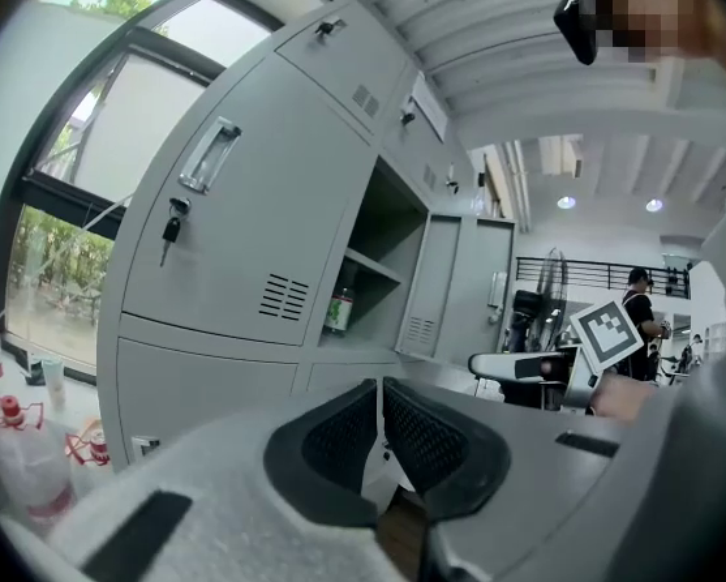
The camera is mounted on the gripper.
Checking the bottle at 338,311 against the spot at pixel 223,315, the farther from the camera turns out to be the bottle at 338,311.
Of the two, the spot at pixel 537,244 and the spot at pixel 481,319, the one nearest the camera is the spot at pixel 481,319.
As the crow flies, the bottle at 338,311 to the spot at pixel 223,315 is 29.2 cm.
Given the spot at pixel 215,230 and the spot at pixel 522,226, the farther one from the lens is the spot at pixel 522,226.
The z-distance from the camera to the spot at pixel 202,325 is 21.5 cm.
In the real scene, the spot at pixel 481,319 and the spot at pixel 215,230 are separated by 54.7 cm, point to point.
